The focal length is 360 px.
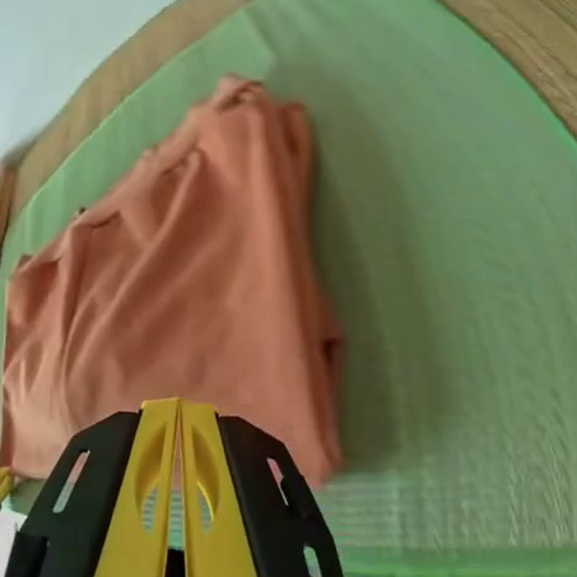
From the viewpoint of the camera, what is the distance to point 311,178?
0.482 metres

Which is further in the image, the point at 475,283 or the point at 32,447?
the point at 32,447

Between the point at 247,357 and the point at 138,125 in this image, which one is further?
the point at 138,125

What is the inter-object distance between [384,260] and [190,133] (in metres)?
0.371

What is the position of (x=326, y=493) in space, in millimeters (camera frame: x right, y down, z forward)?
(48, 195, 320)

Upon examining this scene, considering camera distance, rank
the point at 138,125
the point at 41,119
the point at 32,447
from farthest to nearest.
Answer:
the point at 41,119
the point at 138,125
the point at 32,447

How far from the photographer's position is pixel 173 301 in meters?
0.459

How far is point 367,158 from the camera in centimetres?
45.3

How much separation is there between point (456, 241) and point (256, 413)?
27.5cm

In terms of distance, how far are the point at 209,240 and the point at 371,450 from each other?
32.8cm

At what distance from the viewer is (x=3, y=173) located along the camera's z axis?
1.191 metres

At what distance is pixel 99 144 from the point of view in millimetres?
857

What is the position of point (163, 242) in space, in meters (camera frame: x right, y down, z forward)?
(-0.171, -0.071, 0.497)

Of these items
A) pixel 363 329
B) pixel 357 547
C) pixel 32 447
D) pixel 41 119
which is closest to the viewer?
pixel 357 547

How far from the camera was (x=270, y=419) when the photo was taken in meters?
0.349

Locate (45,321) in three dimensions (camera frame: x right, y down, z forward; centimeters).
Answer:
(-48.4, 3.9, 61.7)

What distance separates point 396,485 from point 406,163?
1.137 feet

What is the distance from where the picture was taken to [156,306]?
46.1 cm

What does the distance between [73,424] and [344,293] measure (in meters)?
0.404

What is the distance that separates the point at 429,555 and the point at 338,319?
251mm

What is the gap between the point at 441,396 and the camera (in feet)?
1.052

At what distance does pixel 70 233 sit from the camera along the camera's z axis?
625mm
